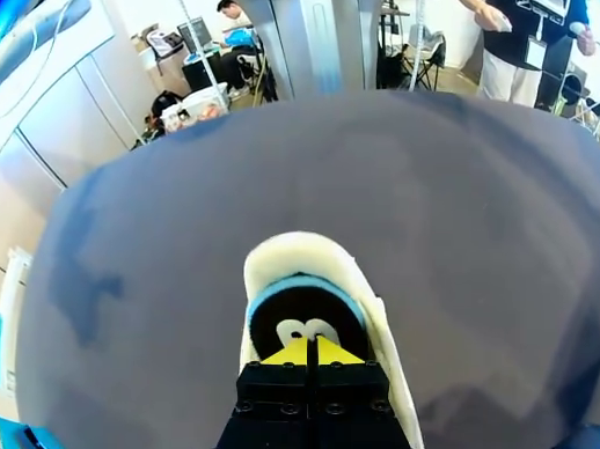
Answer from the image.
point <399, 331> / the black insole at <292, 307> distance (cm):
12
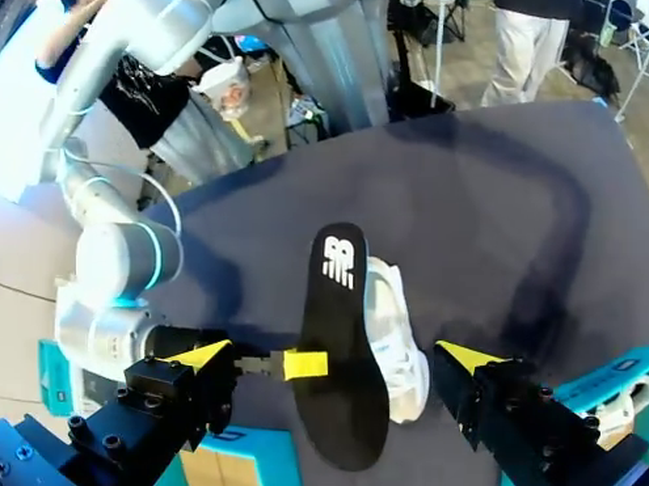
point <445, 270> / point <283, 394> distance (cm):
40
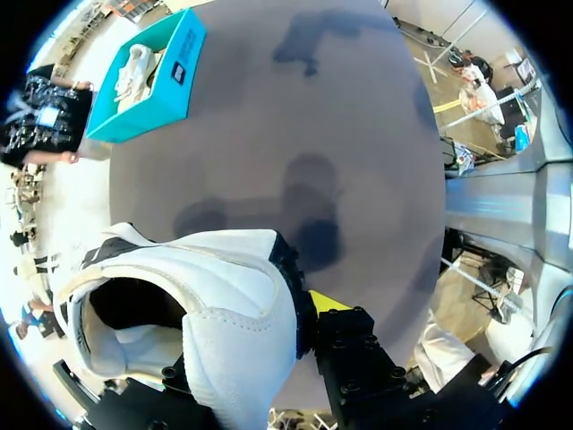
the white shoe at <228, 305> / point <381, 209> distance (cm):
39
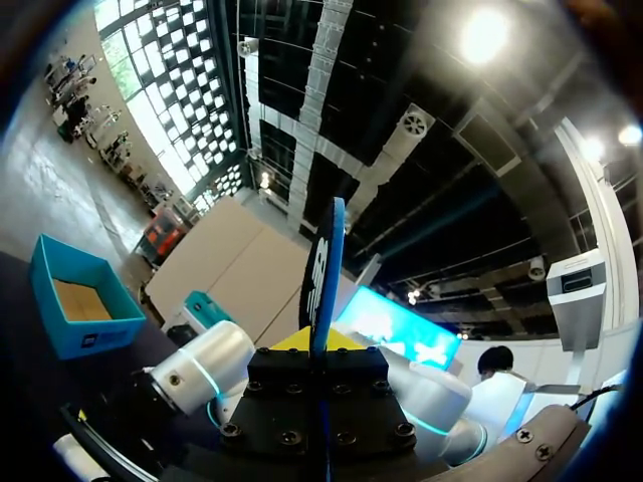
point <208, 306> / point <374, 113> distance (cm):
533
